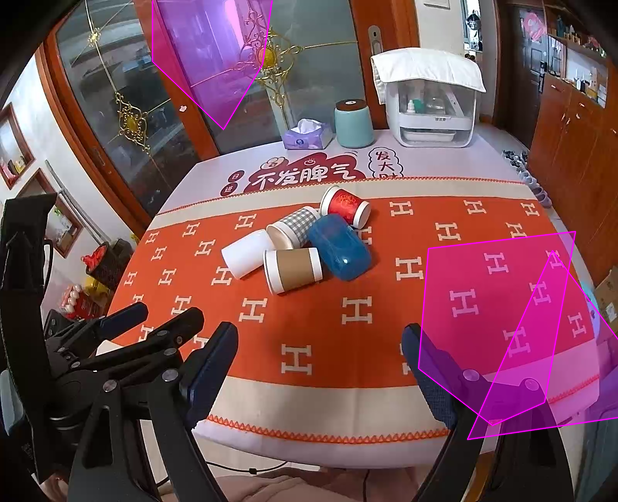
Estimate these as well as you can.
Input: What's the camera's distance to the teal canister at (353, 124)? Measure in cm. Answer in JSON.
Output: {"estimate_cm": 58.3}
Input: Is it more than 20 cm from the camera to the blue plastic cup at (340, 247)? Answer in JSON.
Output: {"estimate": true}
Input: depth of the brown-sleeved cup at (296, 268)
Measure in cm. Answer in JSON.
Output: {"estimate_cm": 36.3}
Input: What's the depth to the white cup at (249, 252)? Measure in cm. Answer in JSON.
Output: {"estimate_cm": 41.0}
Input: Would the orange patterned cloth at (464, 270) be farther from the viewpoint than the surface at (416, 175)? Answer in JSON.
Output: {"estimate": false}
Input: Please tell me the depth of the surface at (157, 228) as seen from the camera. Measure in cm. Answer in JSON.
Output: {"estimate_cm": 62.4}
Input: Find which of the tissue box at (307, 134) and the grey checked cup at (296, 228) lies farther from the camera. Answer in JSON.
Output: {"estimate": "tissue box"}
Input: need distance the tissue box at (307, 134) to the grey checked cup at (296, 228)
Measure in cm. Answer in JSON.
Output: {"estimate_cm": 42.9}
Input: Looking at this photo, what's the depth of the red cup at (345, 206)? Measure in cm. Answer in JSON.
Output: {"estimate_cm": 41.8}
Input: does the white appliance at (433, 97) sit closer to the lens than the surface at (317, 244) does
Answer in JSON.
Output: {"estimate": false}
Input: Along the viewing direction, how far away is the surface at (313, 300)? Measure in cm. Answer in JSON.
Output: {"estimate_cm": 38.4}
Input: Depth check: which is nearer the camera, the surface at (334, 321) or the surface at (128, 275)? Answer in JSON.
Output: {"estimate": "surface at (334, 321)"}
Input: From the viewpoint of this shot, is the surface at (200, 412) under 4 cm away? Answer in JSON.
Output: {"estimate": false}
